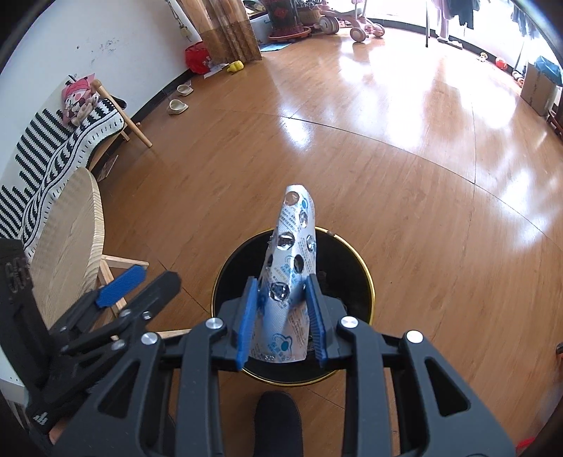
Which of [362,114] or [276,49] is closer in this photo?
[362,114]

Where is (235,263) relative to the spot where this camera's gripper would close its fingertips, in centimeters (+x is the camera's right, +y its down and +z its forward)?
(-8.0, 1.8, 22.2)

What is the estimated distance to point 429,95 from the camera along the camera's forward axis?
29.71 inches

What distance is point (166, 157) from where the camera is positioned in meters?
1.015

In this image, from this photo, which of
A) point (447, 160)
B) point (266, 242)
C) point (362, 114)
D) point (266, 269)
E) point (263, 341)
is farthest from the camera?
point (362, 114)

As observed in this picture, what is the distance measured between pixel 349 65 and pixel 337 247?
4.321 ft

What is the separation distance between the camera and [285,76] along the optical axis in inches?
43.06

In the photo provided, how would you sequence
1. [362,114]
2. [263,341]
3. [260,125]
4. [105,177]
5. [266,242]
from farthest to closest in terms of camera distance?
[105,177], [260,125], [362,114], [266,242], [263,341]

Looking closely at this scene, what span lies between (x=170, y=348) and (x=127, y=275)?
0.455 ft

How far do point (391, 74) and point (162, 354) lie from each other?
4.716 ft

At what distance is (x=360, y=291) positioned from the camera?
30.5 cm

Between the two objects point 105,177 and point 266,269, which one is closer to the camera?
point 266,269

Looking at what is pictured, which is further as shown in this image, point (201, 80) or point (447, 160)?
point (201, 80)

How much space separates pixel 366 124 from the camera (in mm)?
745

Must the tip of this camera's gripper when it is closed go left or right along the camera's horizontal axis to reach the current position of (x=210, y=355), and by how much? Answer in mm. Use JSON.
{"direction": "left", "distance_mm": 25}

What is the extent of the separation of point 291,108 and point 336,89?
0.901 feet

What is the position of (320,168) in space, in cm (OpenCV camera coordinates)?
(12.7, -20.8, 70.0)

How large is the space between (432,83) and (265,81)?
3.386 ft

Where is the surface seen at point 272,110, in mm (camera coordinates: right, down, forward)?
(-51, -586, 935)

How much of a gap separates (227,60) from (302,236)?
2.073m

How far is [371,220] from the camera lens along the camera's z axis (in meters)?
0.577

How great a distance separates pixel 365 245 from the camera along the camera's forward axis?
552mm

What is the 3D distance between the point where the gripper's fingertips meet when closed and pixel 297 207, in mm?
52

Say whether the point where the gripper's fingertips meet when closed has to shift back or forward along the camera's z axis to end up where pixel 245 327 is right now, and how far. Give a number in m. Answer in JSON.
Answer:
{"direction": "back", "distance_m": 0.050}

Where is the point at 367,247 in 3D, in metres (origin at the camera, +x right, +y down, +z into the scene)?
(0.229, 0.045, 0.548)

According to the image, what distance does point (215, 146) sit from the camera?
36.06 inches

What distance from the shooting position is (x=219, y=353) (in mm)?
65
